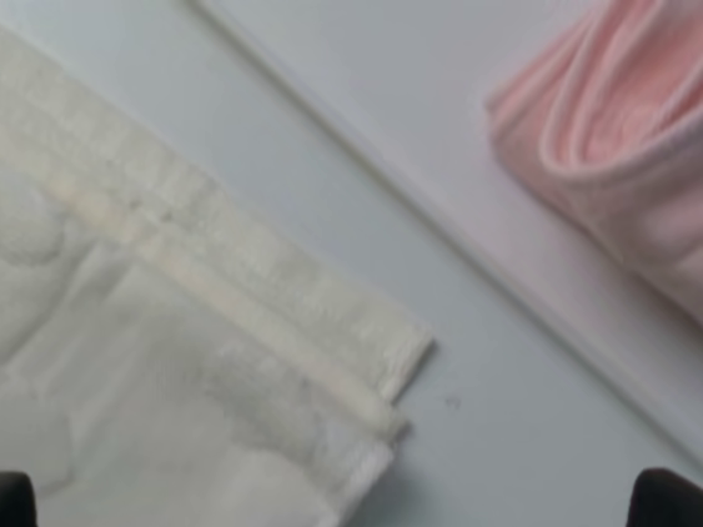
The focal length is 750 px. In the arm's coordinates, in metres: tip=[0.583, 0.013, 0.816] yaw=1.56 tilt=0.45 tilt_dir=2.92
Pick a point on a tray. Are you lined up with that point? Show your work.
Tray: at (428, 126)
Going straight down, the gripper lands at: (284, 430)
Gap right in the image ≈ 0.048 m
Gap up in the image ≈ 0.094 m
Image right, in the arm's axes = (cos(yaw), sin(yaw)) = (cos(1.56), sin(1.56)) = (0.011, 1.000)
Image up, in the arm's axes = (-sin(yaw), cos(yaw)) = (-1.000, 0.011)
Move = gap right · image right + gap up · image up = 0.048 · (0.011, 1.000) + 0.094 · (-1.000, 0.011) = (-0.093, 0.049) m
Goal = tip + move = (0.583, 0.013) + (-0.093, 0.049) = (0.490, 0.062) m
Distance to move = √((-0.093)² + 0.049²) = 0.105 m
Lined up (within 0.02 m)? 0.105 ≥ 0.02, so no
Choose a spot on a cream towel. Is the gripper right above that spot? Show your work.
Cream towel: at (154, 375)
Going straight down, the gripper lands at: (284, 430)
Gap right in the image ≈ -0.037 m
Gap up in the image ≈ 0.016 m
Image right, in the arm's axes = (cos(yaw), sin(yaw)) = (cos(1.56), sin(1.56)) = (0.011, 1.000)
Image up, in the arm's axes = (-sin(yaw), cos(yaw)) = (-1.000, 0.011)
Move = gap right · image right + gap up · image up = -0.037 · (0.011, 1.000) + 0.016 · (-1.000, 0.011) = (-0.016, -0.037) m
Goal = tip + move = (0.583, 0.013) + (-0.016, -0.037) = (0.567, -0.024) m
Distance to move = √((-0.016)² + (-0.037)²) = 0.040 m
Lined up (within 0.02 m)? 0.040 ≥ 0.02, so no
